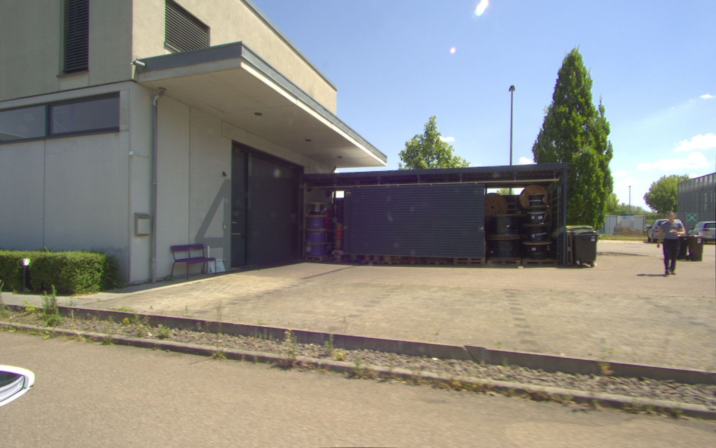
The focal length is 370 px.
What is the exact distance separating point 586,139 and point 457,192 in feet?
24.9

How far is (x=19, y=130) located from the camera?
11432mm

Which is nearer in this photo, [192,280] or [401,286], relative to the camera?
[401,286]

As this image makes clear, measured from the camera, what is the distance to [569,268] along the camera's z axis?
41.6ft

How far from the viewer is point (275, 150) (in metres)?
14.6

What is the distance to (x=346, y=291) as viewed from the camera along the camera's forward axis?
8.35 metres

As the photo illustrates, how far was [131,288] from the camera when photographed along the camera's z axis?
831cm

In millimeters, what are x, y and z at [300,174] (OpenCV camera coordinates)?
(-2708, -2502, 16991)

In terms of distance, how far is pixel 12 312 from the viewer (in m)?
6.40

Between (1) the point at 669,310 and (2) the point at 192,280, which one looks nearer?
(1) the point at 669,310

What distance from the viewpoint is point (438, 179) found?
1620cm

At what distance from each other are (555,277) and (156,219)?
35.6ft

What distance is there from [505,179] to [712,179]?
58.6 meters

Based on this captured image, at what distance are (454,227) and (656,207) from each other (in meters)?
78.2

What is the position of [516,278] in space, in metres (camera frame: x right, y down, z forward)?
(4.49, 1.29, 10.41)

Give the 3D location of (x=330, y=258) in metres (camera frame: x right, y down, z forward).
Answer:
(-1.37, 1.27, 17.62)

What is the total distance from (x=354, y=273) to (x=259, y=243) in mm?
4566

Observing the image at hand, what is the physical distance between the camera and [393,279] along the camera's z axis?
33.5ft

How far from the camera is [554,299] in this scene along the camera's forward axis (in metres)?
7.23

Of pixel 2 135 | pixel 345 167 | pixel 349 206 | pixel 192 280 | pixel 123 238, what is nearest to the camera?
pixel 123 238

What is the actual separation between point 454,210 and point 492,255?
2.28 m

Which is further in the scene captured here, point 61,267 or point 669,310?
point 61,267

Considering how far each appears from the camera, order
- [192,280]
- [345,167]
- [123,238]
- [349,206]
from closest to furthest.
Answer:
1. [123,238]
2. [192,280]
3. [349,206]
4. [345,167]
